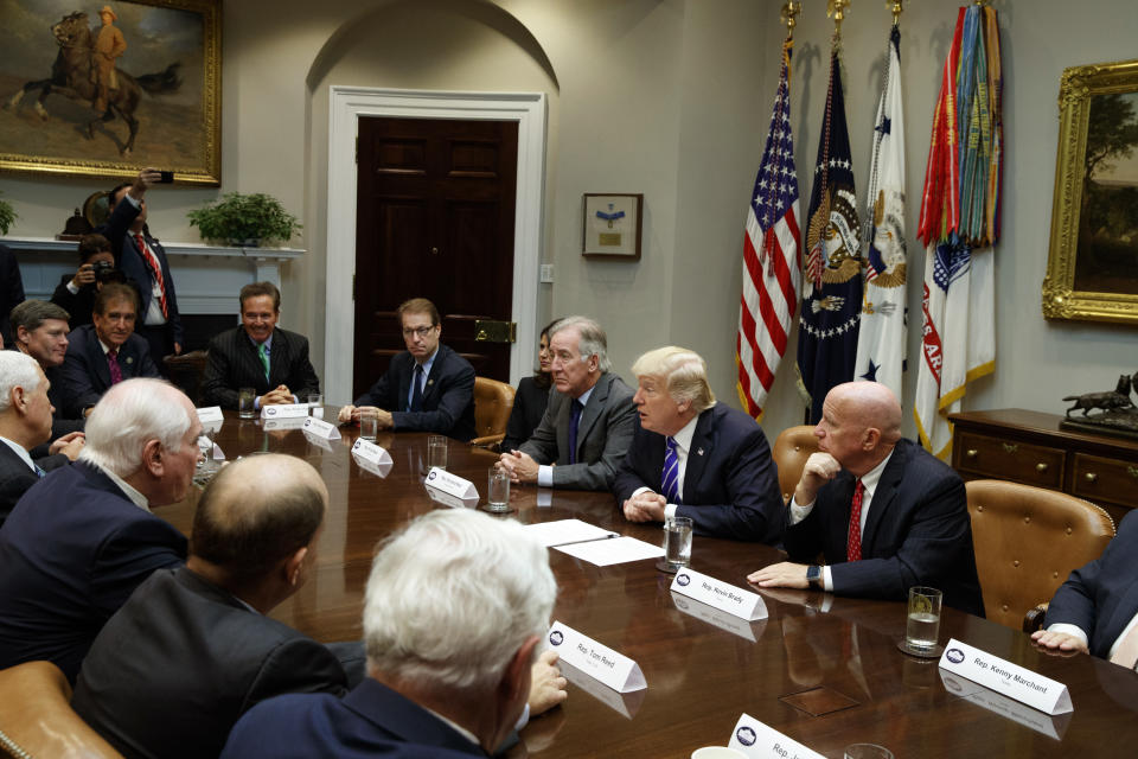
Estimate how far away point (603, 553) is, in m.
2.65
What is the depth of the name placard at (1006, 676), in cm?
184.5
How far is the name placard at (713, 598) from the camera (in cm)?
226.4
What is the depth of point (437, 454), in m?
3.67
